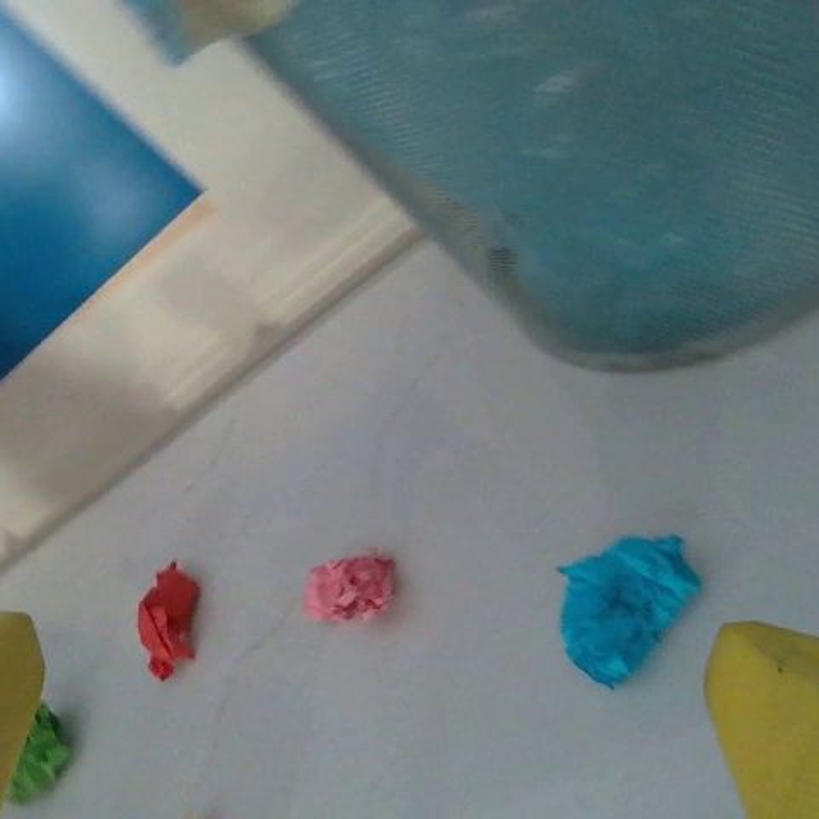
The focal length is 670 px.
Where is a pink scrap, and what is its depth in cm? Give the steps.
Pixel: (352, 587)
Endpoints: (348, 558), (348, 620)
Span in the image = 620 - 558 = 62 px
Actual span ≈ 3.2 cm
Distance from the camera = focal length × actual span / span in the image = 670 × 3.2 / 62 = 34.6 cm
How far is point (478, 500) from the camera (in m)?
0.355
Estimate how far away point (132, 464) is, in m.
0.632
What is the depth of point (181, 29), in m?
0.205
